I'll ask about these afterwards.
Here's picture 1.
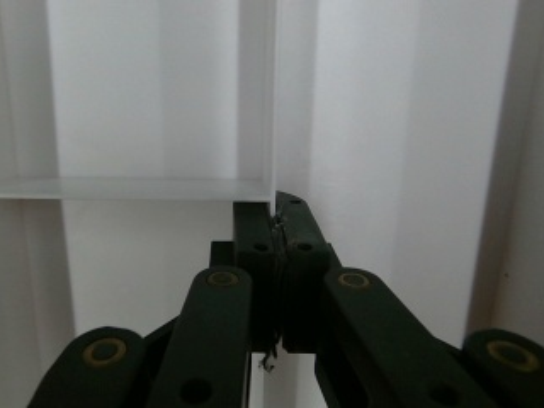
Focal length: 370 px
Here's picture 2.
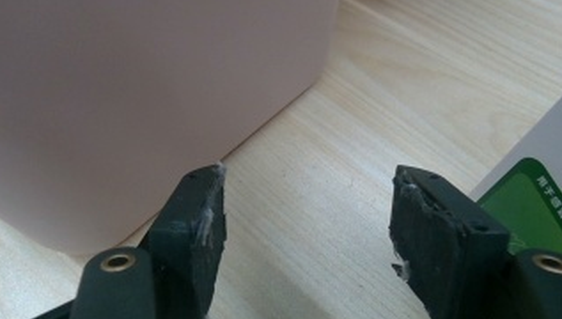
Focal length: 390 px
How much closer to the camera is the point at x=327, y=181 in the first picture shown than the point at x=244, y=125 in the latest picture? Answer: 2.6 centimeters
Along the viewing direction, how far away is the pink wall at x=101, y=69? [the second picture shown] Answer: roughly 8.9 centimeters
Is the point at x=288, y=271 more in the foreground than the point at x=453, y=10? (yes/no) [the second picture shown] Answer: yes
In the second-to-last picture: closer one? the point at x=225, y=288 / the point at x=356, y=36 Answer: the point at x=225, y=288
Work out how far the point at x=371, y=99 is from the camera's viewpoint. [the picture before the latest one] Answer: roughly 12.8 centimeters
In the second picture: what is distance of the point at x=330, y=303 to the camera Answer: roughly 13.6 centimeters
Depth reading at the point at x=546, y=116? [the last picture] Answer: roughly 10.9 centimeters
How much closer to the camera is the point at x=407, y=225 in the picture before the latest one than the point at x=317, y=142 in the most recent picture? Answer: 3.4 centimeters
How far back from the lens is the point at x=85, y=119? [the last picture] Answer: roughly 9.4 centimeters
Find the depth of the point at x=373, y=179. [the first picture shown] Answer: roughly 13.4 centimeters
